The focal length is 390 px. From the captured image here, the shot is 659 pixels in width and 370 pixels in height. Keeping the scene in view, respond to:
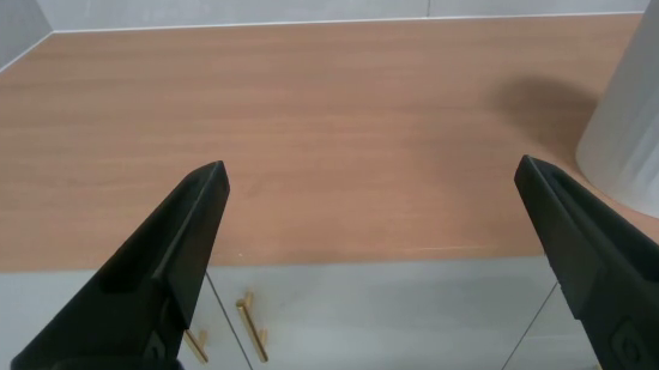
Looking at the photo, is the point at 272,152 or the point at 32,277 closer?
the point at 32,277

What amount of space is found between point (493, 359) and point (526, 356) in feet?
0.174

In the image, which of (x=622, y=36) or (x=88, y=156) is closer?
(x=88, y=156)

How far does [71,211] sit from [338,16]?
2.033 feet

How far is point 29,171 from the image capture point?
1.601 feet

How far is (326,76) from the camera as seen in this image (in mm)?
644

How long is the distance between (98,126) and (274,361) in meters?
0.422

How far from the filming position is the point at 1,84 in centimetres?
66.6

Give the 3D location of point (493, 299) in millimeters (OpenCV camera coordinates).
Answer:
(198, 139, 458)

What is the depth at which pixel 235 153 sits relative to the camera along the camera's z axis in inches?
19.48

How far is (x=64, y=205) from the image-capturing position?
0.440m

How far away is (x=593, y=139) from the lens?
0.417 m

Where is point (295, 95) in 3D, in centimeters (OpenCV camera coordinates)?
(-5.1, -13.8, 60.0)

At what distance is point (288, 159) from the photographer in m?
0.482

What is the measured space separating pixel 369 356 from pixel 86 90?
2.004 ft

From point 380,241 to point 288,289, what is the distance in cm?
11.5

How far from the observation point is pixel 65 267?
0.378 m

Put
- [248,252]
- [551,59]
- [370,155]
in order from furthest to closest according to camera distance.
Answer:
[551,59]
[370,155]
[248,252]

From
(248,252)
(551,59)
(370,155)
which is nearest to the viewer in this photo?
(248,252)

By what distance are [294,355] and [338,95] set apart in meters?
0.391

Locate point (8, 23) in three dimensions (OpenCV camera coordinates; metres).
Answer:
(-0.591, -0.299, 0.738)

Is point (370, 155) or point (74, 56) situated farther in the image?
point (74, 56)

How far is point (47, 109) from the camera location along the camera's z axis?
0.597 m
